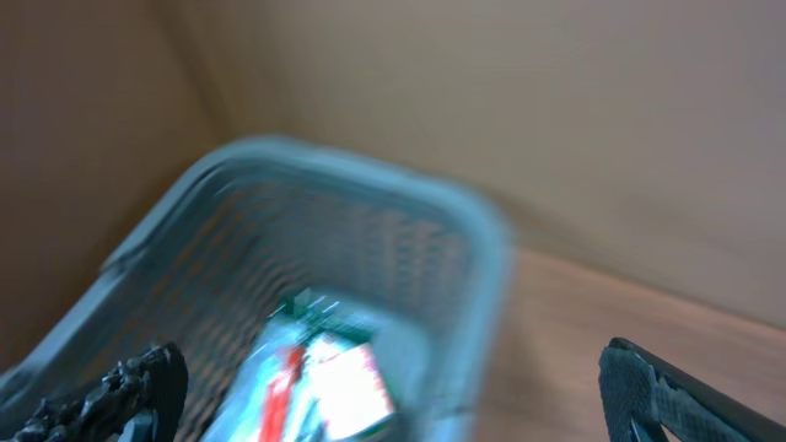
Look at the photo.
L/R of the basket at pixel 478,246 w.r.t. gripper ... right
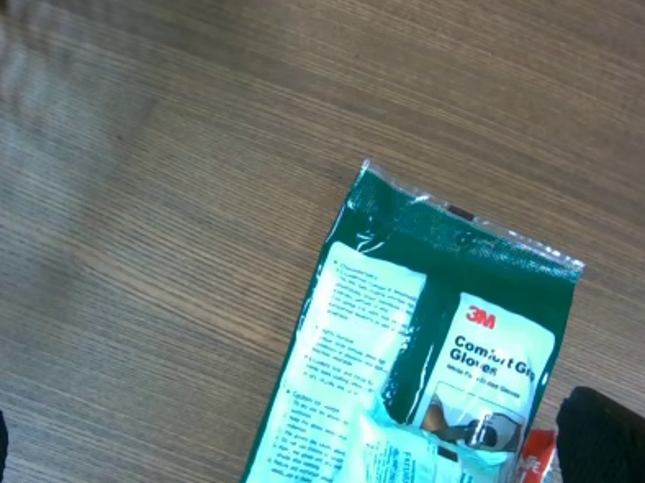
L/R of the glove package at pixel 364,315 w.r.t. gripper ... right
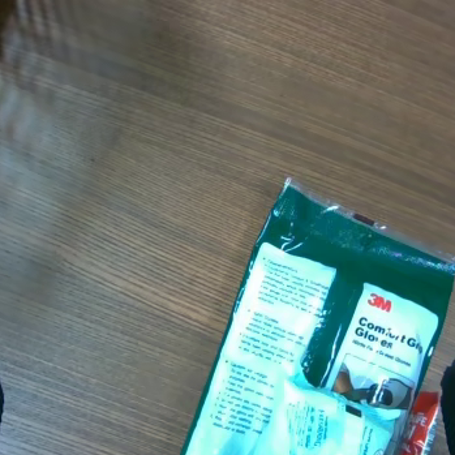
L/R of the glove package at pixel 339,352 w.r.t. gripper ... right
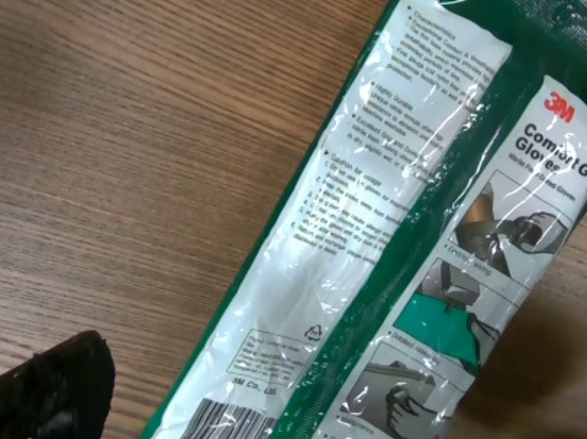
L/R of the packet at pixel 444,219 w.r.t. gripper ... right
